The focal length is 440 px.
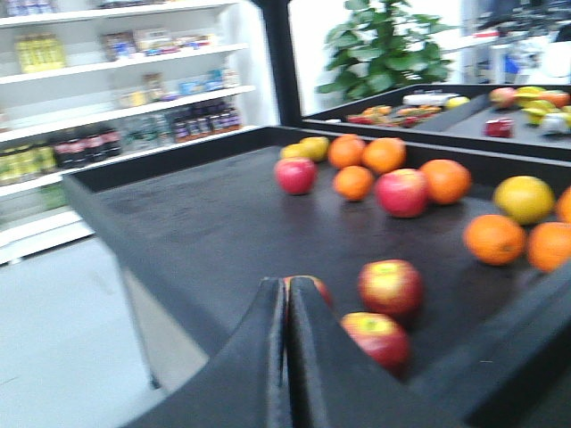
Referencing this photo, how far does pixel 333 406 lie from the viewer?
0.208ft

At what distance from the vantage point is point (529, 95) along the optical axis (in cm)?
155.4

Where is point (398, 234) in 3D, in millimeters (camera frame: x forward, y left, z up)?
(803, -208, -62)

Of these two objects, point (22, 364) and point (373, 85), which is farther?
point (373, 85)

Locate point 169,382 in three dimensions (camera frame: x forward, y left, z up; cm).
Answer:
(122.8, 31.6, -50.3)

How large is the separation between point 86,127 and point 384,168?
2.434 metres

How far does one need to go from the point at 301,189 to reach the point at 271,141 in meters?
0.588

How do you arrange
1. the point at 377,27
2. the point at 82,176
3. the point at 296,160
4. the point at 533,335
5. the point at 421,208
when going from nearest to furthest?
1. the point at 533,335
2. the point at 421,208
3. the point at 296,160
4. the point at 82,176
5. the point at 377,27

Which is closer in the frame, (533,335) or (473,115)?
(533,335)

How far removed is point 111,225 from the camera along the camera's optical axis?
831 millimetres

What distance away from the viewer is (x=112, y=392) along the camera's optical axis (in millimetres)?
1479

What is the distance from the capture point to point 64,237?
8.904ft

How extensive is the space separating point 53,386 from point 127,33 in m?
2.262

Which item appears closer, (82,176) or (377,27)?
(82,176)

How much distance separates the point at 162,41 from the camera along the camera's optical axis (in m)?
3.085

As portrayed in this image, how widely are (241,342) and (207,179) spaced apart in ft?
4.012

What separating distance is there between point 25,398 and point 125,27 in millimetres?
2361

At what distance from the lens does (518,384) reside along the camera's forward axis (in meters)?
0.388

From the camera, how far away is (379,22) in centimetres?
284.1

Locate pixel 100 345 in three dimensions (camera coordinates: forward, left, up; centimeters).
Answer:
(173.3, 71.3, -56.6)

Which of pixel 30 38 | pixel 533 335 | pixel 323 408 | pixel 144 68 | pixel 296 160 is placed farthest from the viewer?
pixel 144 68

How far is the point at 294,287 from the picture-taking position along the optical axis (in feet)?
0.365

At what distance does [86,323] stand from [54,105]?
5.280ft
